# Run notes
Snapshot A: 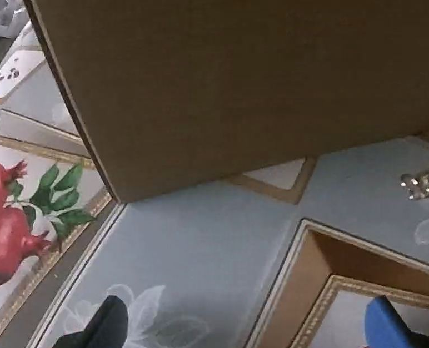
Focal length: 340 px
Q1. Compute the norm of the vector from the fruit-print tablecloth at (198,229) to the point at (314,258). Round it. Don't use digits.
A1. Five centimetres.

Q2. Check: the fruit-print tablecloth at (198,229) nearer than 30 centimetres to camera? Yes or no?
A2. Yes.

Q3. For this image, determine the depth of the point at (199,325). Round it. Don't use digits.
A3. Twelve centimetres.

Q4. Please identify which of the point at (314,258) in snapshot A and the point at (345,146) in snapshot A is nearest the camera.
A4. The point at (314,258) in snapshot A.

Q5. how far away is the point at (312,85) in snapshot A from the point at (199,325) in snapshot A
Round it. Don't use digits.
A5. Ten centimetres.

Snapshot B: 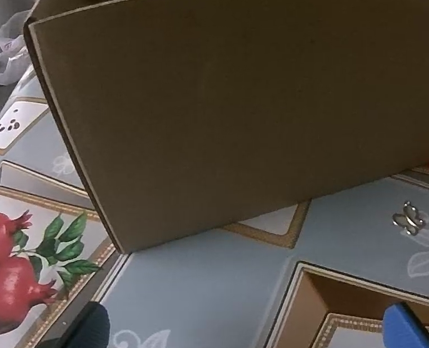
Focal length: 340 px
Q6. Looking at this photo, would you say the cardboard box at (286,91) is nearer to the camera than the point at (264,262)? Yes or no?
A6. Yes.

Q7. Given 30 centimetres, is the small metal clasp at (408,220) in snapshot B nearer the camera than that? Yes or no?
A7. Yes.

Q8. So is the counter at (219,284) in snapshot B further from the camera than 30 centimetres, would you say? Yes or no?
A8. No.

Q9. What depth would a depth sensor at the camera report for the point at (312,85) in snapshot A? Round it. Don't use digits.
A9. Twelve centimetres.

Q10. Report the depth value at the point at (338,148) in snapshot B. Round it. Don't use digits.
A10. Fifteen centimetres.

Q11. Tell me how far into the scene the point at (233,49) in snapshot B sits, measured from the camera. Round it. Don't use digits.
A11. Ten centimetres.

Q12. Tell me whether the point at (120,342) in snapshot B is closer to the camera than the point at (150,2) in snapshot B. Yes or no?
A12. No.

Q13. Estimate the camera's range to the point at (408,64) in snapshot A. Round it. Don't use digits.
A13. Twelve centimetres.

